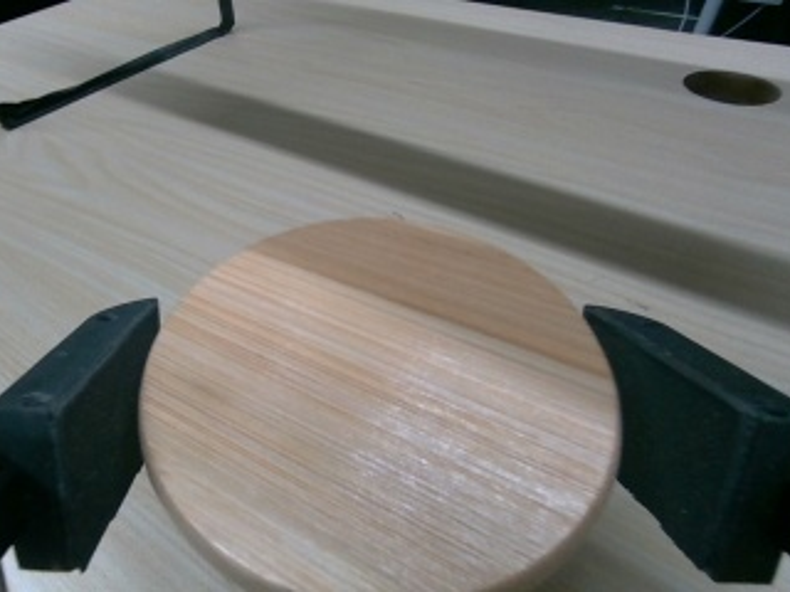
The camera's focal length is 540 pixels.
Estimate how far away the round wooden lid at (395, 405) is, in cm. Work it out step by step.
Physical size ≈ 6.0 cm
Opposite edges: (141, 405), (615, 405)
Size in the image = 615 − 141 = 474 px
Distance from the camera = focal length × physical size / size in the image = 540 × 6.0 / 474 = 6.8 cm
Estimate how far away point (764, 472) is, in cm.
6.2
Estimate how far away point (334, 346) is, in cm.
7.9
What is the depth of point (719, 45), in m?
0.369
